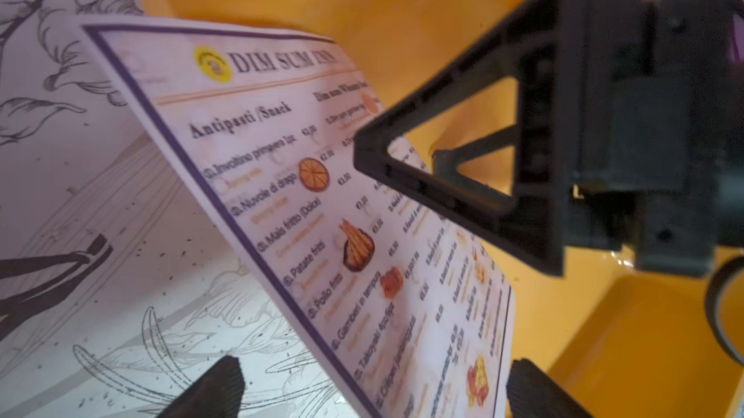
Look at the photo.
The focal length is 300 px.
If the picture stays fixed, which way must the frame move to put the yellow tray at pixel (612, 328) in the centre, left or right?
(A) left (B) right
(B)

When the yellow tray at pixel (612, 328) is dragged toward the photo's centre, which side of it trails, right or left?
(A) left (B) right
(B)

